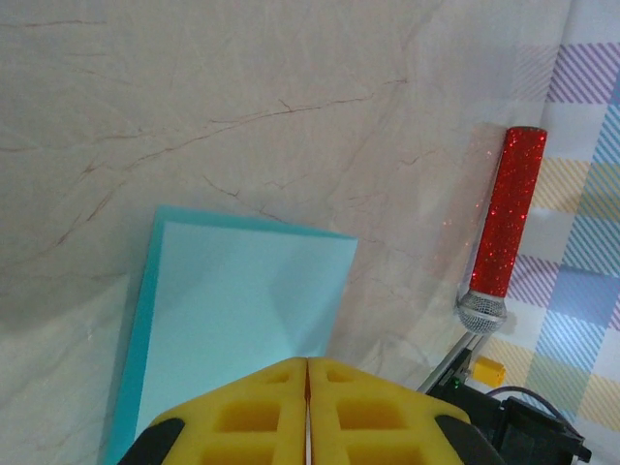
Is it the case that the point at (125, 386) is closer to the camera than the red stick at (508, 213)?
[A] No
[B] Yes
B
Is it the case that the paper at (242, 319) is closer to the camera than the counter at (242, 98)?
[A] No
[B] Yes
A
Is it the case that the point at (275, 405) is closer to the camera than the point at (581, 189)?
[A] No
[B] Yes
B
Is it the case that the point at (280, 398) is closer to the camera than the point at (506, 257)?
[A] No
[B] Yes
B
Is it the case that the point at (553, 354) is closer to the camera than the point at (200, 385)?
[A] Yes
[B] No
B
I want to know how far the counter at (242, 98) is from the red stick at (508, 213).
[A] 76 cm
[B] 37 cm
B
